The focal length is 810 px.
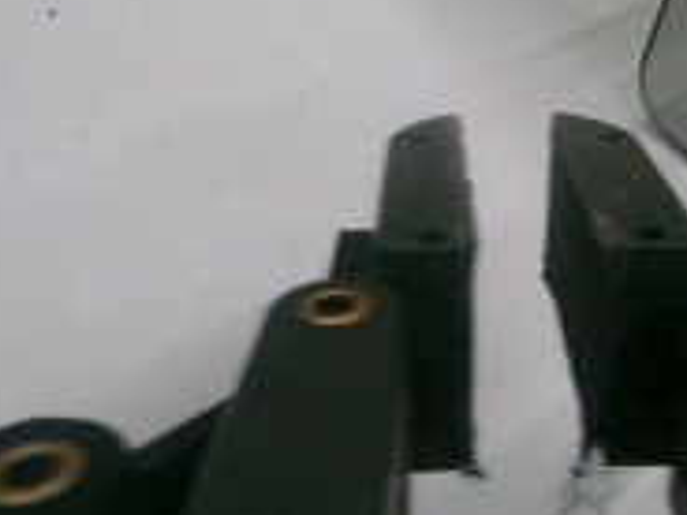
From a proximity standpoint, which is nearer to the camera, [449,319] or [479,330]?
[449,319]

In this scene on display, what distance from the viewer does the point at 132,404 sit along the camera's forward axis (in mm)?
134

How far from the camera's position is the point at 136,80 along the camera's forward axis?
17.7cm

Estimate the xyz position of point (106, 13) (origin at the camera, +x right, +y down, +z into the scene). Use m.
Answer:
(-0.052, -0.055, 0.189)

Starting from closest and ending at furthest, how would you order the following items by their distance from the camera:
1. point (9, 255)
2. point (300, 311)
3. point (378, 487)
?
point (378, 487) → point (300, 311) → point (9, 255)

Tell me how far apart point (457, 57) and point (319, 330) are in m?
0.131

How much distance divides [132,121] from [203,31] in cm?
3.1

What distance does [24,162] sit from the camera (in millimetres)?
162

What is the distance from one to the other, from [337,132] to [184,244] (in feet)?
0.132

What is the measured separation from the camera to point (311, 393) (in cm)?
6.3

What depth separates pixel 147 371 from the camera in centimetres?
13.8

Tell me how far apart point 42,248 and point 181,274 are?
2.5 cm

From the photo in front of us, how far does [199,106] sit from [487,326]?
76 mm

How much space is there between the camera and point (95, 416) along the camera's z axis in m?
0.133

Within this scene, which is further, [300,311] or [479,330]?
[479,330]

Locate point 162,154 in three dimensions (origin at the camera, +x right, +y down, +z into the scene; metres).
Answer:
(-0.034, -0.020, 0.165)

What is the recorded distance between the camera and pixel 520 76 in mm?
184

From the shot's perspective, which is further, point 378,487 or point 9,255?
point 9,255

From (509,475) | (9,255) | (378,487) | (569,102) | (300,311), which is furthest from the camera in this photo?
(569,102)

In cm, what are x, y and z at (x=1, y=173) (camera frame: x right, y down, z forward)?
(-6.2, -1.6, 16.1)

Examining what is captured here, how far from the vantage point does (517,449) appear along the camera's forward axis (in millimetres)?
132

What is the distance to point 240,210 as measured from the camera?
0.158 meters
